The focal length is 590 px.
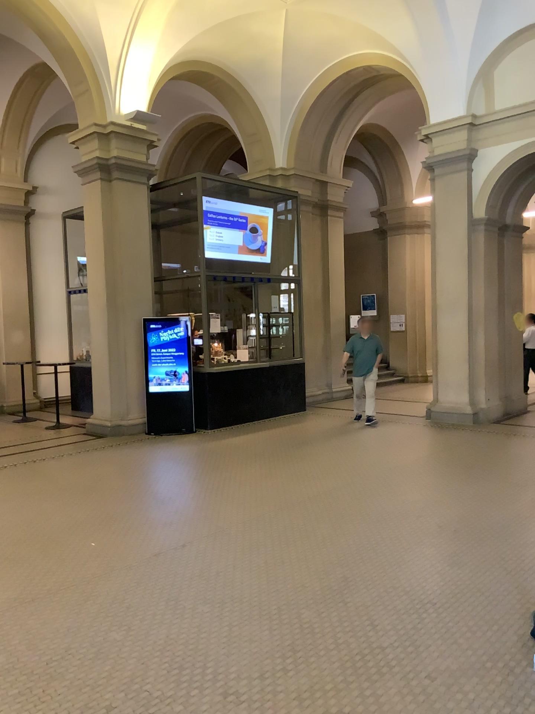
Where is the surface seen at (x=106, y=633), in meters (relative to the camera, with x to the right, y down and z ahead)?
(-0.86, 1.52, 3.18)

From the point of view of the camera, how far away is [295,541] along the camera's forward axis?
174 inches

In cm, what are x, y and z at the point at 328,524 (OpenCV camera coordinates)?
(50, 141, 477)

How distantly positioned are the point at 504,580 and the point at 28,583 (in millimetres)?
3006

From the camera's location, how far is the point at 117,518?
196 inches

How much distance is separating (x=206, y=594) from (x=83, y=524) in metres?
1.70

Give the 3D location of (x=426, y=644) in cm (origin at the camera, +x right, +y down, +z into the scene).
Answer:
(80, 148, 298)

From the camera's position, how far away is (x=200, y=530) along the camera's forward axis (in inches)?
185

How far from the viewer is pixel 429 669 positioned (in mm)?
2773

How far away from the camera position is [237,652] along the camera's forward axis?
116 inches

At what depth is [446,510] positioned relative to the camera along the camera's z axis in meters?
4.98

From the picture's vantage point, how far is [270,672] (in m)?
2.78

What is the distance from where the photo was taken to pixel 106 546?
4391 millimetres

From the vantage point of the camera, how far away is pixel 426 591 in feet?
11.6
